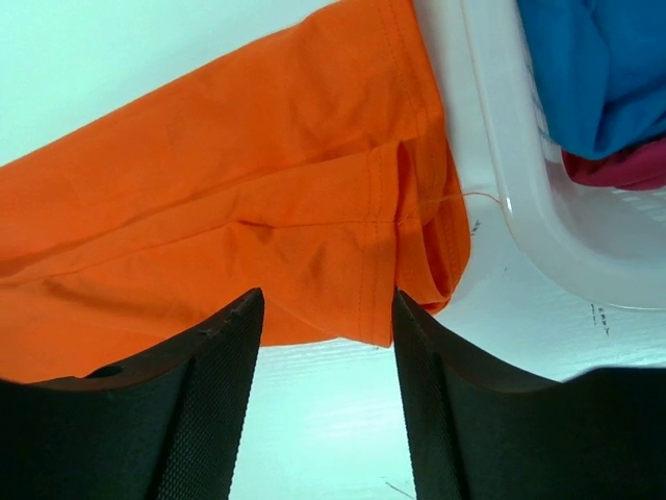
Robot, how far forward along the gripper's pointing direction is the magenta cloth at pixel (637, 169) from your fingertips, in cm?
4.6 centimeters
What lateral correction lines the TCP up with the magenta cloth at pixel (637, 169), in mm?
122 millimeters to the right
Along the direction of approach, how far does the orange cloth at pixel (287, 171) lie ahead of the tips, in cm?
10.5 centimeters
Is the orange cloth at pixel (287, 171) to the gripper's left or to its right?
Left
